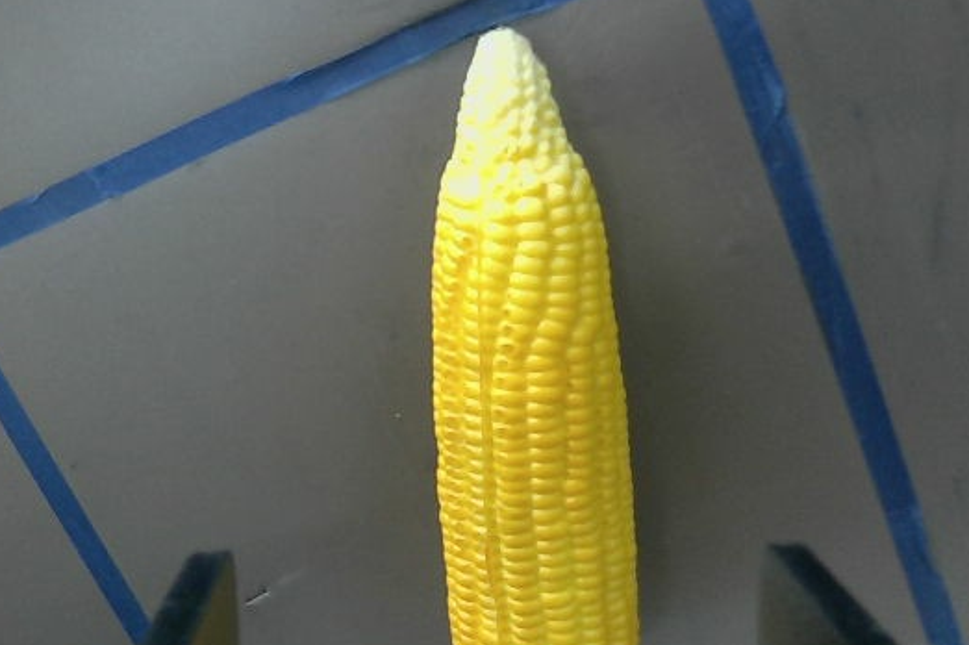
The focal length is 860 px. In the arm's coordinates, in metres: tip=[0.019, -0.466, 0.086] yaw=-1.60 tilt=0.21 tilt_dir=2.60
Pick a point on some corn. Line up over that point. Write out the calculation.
Corn: at (532, 434)
Going straight down, the gripper lands at: (495, 446)
Offset right in the picture ≈ 0.009 m
Offset up in the picture ≈ 0.003 m
Picture right, in the arm's axes = (cos(yaw), sin(yaw)) = (cos(-1.60), sin(-1.60)) = (-0.029, -1.000)
Picture up, in the arm's axes = (-sin(yaw), cos(yaw)) = (1.000, -0.029)
Move = offset right · picture right + offset up · picture up = 0.009 · (-0.029, -1.000) + 0.003 · (1.000, -0.029) = (0.003, -0.009) m
Goal = tip + move = (0.019, -0.466) + (0.003, -0.009) = (0.022, -0.475) m
Length of the move = √(0.003² + (-0.009)²) = 0.009 m
Already lined up (within 0.02 m)? 0.009 < 0.02, so yes
